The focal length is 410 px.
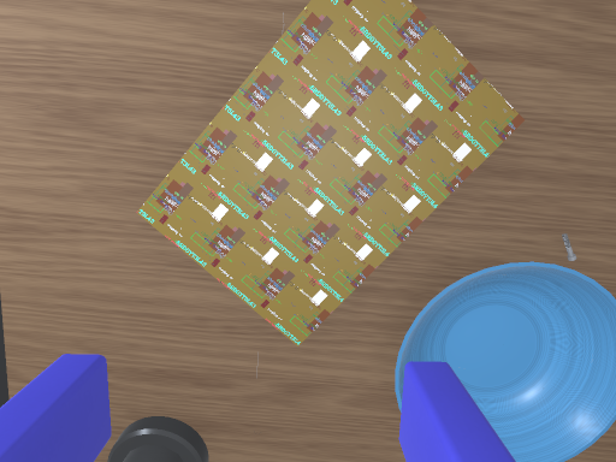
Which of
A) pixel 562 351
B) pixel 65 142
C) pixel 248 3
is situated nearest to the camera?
pixel 248 3

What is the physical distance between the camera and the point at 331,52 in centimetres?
28.1

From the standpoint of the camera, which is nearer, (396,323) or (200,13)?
(200,13)

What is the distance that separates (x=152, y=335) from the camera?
0.368m

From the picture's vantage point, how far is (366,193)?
11.93 inches

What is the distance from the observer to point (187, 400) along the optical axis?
0.383 metres

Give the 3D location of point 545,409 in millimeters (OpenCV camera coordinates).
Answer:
(206, 155, 358)

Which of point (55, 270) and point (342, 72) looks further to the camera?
point (55, 270)

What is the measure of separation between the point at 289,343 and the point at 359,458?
0.138 meters

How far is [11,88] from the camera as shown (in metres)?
0.321

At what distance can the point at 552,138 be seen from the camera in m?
0.324

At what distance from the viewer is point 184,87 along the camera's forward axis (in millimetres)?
319

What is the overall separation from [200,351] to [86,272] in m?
0.120

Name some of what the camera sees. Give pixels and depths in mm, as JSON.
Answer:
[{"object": "book", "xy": [329, 158], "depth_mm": 298}, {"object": "bowl", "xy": [526, 354], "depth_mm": 363}, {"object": "bolt", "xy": [568, 248], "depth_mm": 339}]

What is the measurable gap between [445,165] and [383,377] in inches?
7.80

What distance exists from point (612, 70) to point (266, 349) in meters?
0.356

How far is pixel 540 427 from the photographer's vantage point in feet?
1.163

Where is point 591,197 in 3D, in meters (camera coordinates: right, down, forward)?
(0.229, -0.027, 0.334)
